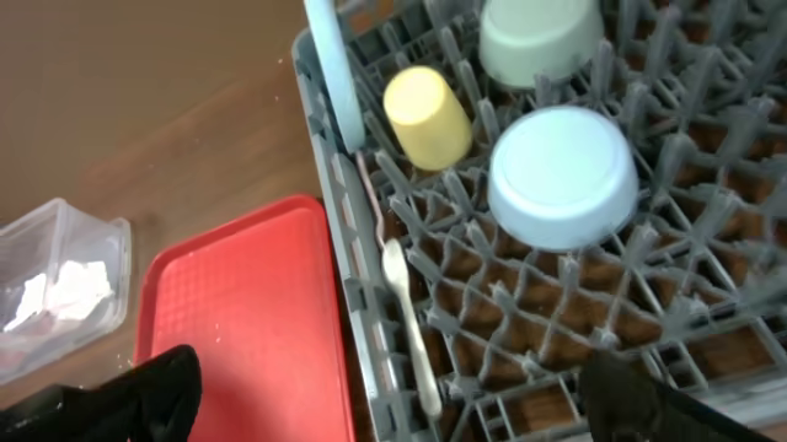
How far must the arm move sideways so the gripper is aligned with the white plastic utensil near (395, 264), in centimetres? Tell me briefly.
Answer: Approximately 0.3 cm right.
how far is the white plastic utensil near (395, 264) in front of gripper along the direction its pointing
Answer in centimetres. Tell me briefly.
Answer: About 24.5 cm.
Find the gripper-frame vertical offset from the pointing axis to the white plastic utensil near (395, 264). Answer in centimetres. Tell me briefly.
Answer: Go 11.8 cm down.
